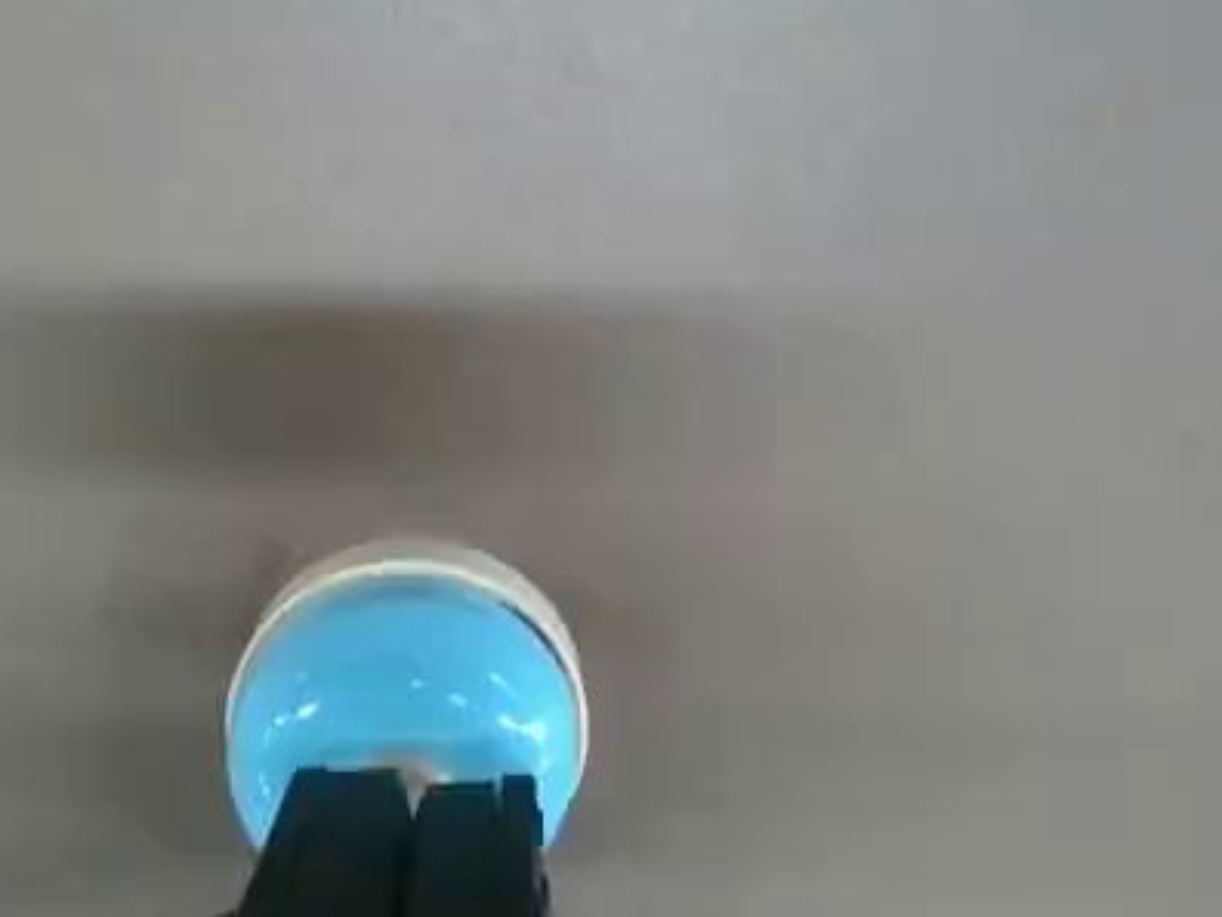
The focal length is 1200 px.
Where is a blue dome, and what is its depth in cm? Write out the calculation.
Position in the image: (405, 699)
Endpoints: (226, 694), (583, 690)
Span in the image = √((583 − 226)² + (694 − 690)²) = 357 px
Physical span ≈ 5.9 cm
Distance = focal length × physical span ÷ span in the image = 1200 × 5.9 ÷ 357 = 19.8 cm
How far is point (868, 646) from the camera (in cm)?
21.5
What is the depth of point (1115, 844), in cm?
22.5
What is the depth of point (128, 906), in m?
0.22
